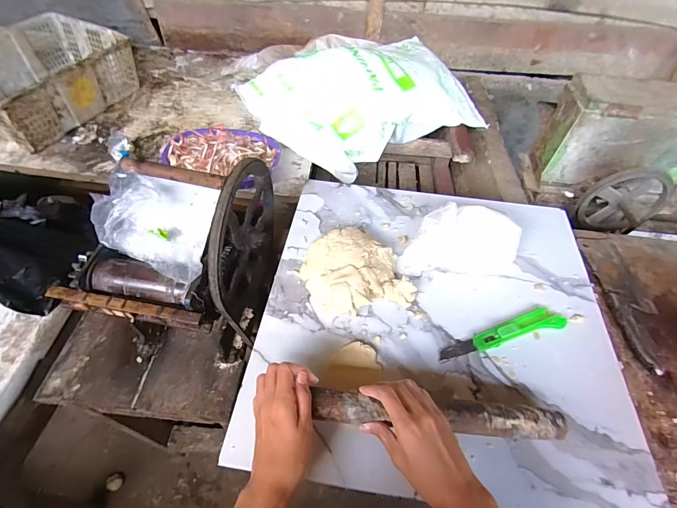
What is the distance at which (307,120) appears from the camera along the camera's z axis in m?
1.046

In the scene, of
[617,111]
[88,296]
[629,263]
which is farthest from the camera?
[617,111]

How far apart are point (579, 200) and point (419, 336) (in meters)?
0.690

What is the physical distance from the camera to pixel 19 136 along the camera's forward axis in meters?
0.951

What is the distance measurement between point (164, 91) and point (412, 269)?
3.745 feet

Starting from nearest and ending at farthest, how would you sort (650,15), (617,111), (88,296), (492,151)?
(88,296), (617,111), (492,151), (650,15)

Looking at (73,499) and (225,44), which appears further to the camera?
(225,44)

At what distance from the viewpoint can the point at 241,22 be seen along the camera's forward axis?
137.3 cm

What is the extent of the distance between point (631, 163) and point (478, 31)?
84.4 cm

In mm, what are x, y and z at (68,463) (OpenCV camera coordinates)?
(-790, 613, 1045)

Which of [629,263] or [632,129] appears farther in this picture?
[632,129]

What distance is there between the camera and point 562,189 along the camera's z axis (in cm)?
96.6

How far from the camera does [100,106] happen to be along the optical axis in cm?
112.1

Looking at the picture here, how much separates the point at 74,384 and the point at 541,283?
835 mm

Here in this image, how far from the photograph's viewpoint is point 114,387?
0.651 metres

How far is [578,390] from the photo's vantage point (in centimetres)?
45.9

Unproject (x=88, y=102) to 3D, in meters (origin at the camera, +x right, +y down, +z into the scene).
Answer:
(-0.758, -0.462, 1.082)

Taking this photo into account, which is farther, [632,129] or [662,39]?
[662,39]

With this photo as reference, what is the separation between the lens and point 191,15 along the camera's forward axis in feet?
4.449

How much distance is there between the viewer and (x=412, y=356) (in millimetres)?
482

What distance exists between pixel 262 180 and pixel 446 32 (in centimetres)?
122.2

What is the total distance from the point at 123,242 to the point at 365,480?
466 mm

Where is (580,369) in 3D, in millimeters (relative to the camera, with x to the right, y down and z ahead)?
(322, 154, 473)
